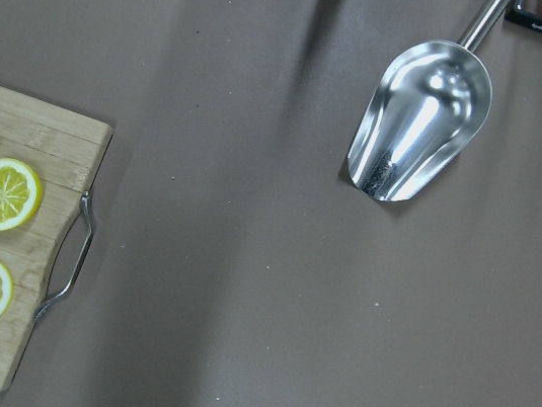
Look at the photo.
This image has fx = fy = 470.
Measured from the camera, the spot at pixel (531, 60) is 45.8 centimeters away.
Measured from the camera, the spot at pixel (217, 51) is 44.5 centimeters away.
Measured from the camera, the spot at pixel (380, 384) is 41.1 centimeters away.
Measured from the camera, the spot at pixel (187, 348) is 40.7 centimeters away.
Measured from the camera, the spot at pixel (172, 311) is 41.0 centimeters away.
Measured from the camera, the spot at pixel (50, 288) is 40.7 centimeters away.
